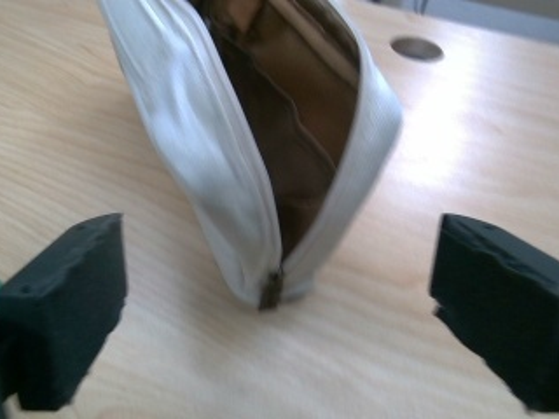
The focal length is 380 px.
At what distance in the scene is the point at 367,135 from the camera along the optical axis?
13.0 centimetres

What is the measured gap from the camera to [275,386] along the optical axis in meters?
0.16

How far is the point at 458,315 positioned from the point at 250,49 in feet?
0.57

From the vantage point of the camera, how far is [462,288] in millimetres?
87

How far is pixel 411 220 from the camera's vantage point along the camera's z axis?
0.23 m

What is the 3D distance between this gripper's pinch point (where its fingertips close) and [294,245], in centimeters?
4.1

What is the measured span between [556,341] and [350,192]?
79mm

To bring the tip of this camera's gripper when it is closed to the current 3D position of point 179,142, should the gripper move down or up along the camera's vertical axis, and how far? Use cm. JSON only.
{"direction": "up", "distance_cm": 2.9}

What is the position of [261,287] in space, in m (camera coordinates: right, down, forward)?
(-0.008, 0.034, 0.166)

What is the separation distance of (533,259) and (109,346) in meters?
0.16

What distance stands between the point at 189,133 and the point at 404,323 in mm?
138

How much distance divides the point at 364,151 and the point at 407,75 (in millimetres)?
244

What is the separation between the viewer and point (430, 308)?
19.4cm

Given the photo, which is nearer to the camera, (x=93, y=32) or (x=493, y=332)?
(x=493, y=332)

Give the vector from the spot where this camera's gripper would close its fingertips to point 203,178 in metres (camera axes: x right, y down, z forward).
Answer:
(-0.023, -0.018, 0.003)

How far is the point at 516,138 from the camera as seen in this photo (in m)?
0.29

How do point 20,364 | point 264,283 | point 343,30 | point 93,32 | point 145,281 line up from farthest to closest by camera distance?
point 93,32
point 145,281
point 264,283
point 343,30
point 20,364

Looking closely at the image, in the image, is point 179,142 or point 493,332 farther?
point 179,142

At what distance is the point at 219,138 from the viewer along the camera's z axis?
4.52 inches

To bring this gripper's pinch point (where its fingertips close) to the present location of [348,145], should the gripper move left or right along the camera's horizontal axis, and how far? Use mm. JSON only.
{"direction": "right", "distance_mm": 24}

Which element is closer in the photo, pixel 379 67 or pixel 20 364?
pixel 20 364

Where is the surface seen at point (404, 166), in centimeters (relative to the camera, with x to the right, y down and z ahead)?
(8.3, -2.9, 26.1)

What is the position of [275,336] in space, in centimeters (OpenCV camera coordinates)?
(-0.2, 5.8, 17.5)

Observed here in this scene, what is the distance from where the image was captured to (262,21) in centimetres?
19.6

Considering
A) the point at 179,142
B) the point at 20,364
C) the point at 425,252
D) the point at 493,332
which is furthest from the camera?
the point at 425,252

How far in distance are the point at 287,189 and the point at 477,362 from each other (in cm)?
11.9

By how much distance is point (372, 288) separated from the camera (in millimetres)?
197
